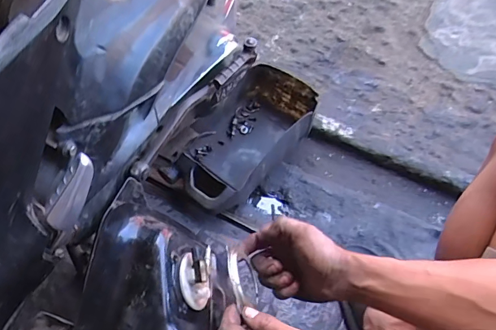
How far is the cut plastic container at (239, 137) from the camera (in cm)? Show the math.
Edges: (299, 79), (189, 196)
Actual size ~ 33.8 cm
Size in the image = sqrt((299 - 189)**2 + (196 - 79)**2) = 161 px
Focal length ~ 400 px
Distance = focal length * actual size / size in the image = 400 * 33.8 / 161 = 84.0 cm
